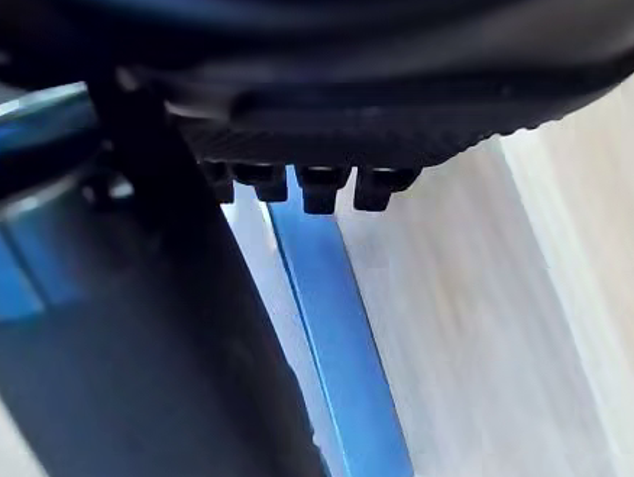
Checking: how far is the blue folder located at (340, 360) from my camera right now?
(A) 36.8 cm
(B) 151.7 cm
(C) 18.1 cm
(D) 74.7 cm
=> C
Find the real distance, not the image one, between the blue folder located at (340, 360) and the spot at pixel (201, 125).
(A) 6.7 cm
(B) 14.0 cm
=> B
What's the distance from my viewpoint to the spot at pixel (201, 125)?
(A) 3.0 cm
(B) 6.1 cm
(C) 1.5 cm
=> B
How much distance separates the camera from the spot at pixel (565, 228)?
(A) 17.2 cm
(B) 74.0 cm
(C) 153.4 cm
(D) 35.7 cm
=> A
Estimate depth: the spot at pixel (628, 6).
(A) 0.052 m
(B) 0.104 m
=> A
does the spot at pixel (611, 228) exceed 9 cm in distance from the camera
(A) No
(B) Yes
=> B
